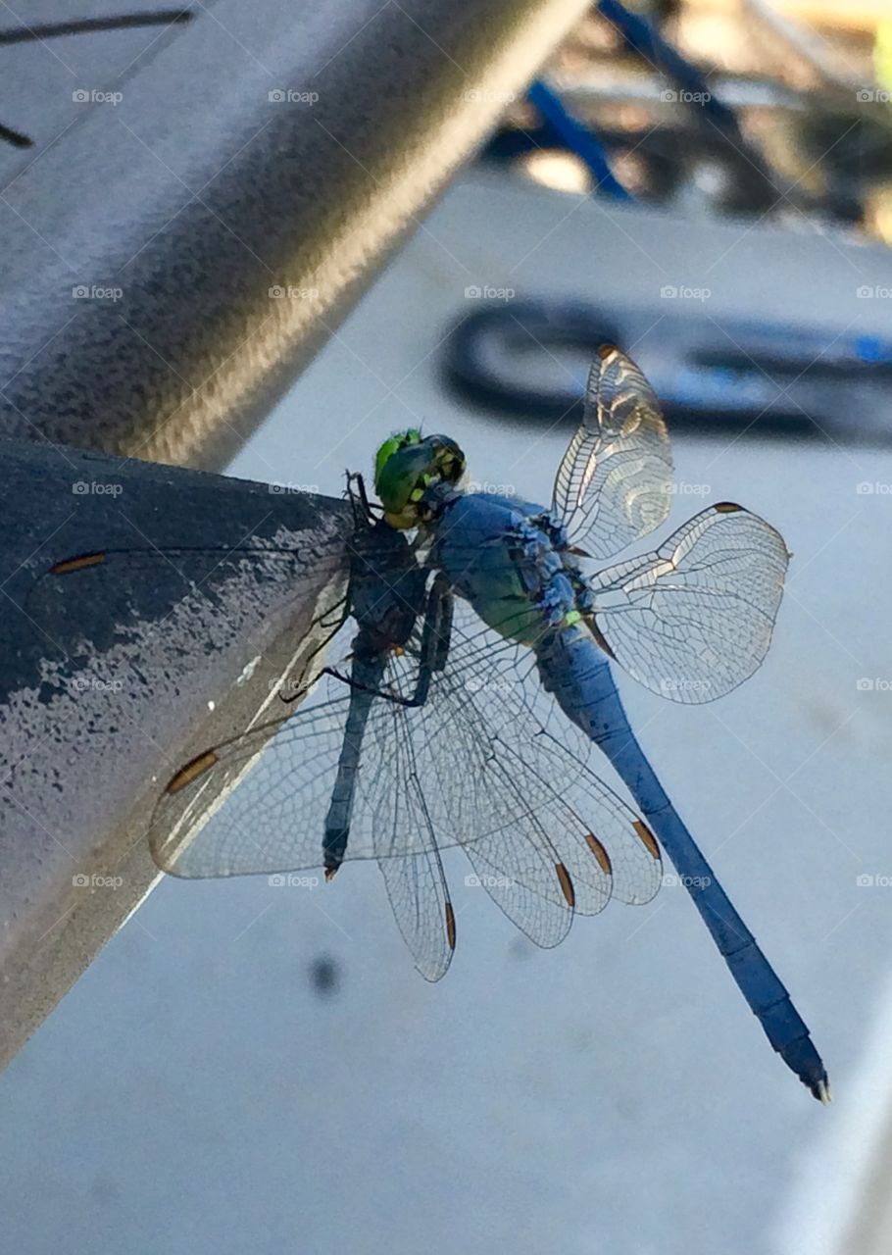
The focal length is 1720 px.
How far into the scene is the dragonfly at (501, 698), counting from the camera, in mm? -> ~97 millimeters
